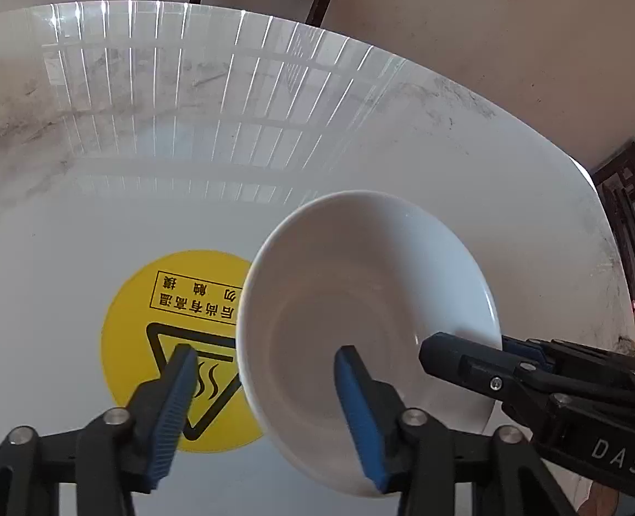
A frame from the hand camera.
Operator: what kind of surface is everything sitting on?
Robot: a glossy white marble-look tabletop
Operator: Between the point at 452,139 and the white bowl at 359,300, which is nearer the lens? Answer in a sentence.
Robot: Measured from the camera, the closer of the white bowl at 359,300 and the point at 452,139 is the white bowl at 359,300.
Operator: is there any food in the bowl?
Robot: no, the bowl is empty.
Operator: please estimate depth for the point at 1,358
Answer in a sentence.
Robot: Measured from the camera, the point at 1,358 is 4.0 in away.
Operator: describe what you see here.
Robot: black gripper fingers with blue pads are around an empty white bowl that partly covers a round yellow warning sticker on a shiny table.
Operator: Identify whichever of the point at 531,387 and the round yellow warning sticker at 172,322 lies farther from the camera. Answer in a sentence.
Robot: From the camera's viewpoint, the farther of the point at 531,387 and the round yellow warning sticker at 172,322 is the round yellow warning sticker at 172,322.
